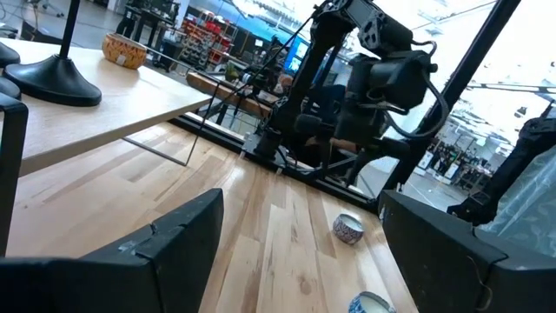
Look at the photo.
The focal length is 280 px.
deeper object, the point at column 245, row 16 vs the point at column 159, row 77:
The point at column 245, row 16
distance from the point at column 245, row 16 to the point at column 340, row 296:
4017mm
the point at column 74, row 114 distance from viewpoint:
225mm
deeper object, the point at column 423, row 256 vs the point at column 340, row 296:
The point at column 340, row 296
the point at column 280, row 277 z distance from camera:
384mm
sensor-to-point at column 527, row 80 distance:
3643mm
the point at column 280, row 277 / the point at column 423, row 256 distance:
333mm
